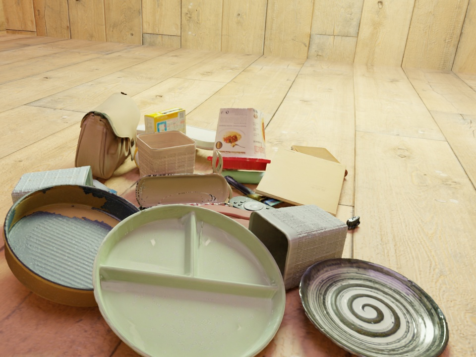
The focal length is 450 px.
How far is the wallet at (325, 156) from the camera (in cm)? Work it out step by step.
Edge pixels: (292, 145), (347, 175)
True span ≈ 14.0 cm
Span in pixels = sqrt((347 - 292)^2 + (175 - 145)^2) = 63 px
Depth = focal length * true span / span in pixels = 450 * 14.0 / 63 = 100.0 cm
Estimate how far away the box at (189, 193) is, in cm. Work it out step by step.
Edge pixels: (135, 192), (231, 187)
True span ≈ 16.4 cm
Span in pixels = sqrt((231 - 135)^2 + (192 - 187)^2) = 96 px
Depth = focal length * true span / span in pixels = 450 * 16.4 / 96 = 76.9 cm
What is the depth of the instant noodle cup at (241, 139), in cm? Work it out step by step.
Edge pixels: (241, 108), (241, 170)
True span ≈ 12.8 cm
Span in pixels = 170 - 108 = 62 px
Depth = focal length * true span / span in pixels = 450 * 12.8 / 62 = 92.9 cm
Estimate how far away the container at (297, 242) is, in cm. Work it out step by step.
Edge pixels: (252, 212), (297, 286)
True span ≈ 12.3 cm
Span in pixels = sqrt((297 - 252)^2 + (286 - 212)^2) = 87 px
Depth = focal length * true span / span in pixels = 450 * 12.3 / 87 = 63.6 cm
